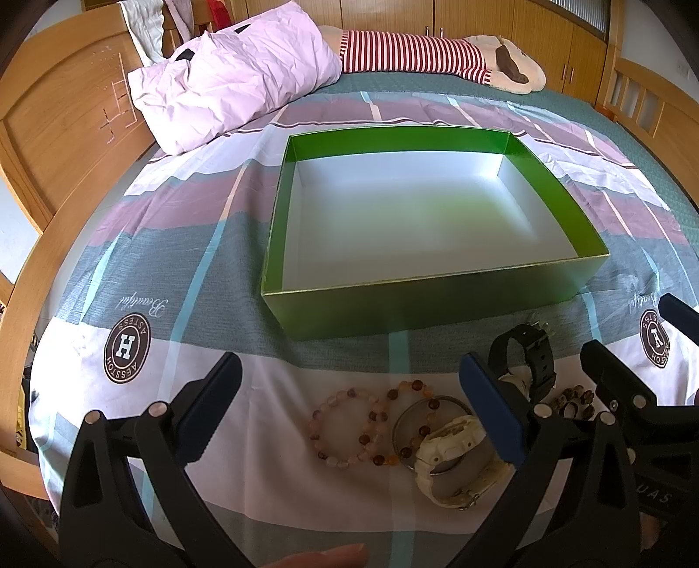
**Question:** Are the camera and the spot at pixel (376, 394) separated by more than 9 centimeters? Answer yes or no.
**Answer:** yes

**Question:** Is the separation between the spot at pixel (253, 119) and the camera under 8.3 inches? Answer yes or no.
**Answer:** no

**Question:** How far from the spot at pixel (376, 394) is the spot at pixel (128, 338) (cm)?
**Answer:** about 25.3 centimeters

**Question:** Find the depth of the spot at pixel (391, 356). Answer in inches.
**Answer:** about 7.5 inches

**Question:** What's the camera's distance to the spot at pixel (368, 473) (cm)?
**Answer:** about 14.2 centimeters

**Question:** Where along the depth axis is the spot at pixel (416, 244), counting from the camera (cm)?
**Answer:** about 24.8 centimeters

